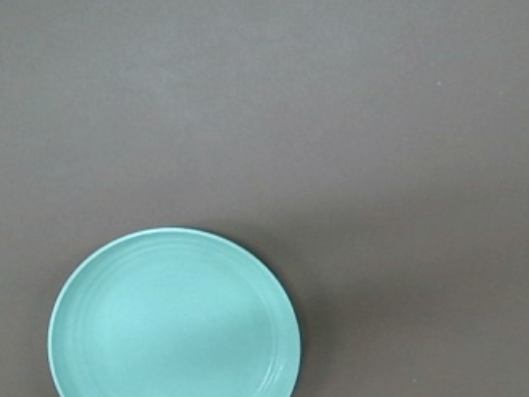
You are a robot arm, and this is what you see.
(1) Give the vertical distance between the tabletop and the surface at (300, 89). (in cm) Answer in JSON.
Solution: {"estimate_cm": 0.0}
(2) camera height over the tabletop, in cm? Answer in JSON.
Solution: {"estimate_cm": 49.6}
